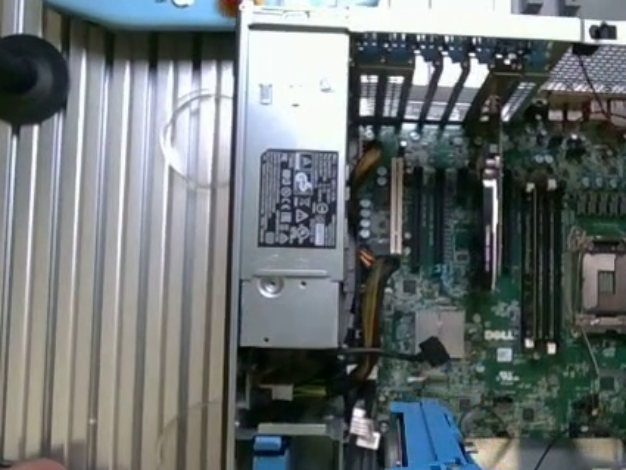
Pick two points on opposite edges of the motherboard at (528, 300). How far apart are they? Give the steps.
True size ~ 29.3 cm
Edge pixels: (523, 121), (532, 436)
Size in the image = sqrt((532 - 523)**2 + (436 - 121)**2) = 315 px
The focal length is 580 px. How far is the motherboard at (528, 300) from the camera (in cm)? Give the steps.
Distance = focal length * true size / size in the image = 580 * 29.3 / 315 = 53.9 cm
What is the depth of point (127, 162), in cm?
54.8
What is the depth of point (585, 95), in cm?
51.2
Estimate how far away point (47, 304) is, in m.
0.54
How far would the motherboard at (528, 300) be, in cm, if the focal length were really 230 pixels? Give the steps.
Distance = focal length * true size / size in the image = 230 * 29.3 / 315 = 21.4 cm
